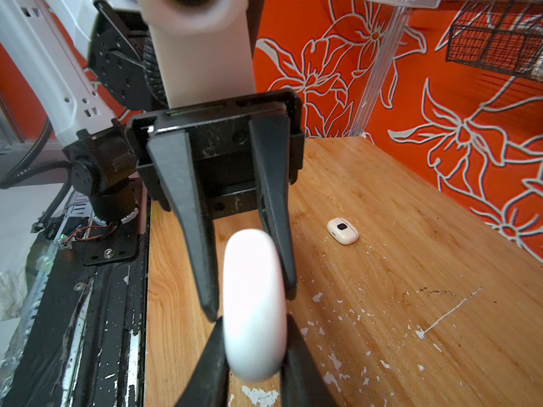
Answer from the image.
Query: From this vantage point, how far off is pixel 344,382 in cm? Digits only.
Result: 26.9
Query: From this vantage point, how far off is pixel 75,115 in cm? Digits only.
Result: 26.3
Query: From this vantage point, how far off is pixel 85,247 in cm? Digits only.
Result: 32.5
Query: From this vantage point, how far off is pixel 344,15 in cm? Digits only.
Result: 64.1
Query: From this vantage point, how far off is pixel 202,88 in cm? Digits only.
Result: 11.8
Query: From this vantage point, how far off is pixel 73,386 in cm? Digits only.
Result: 21.6
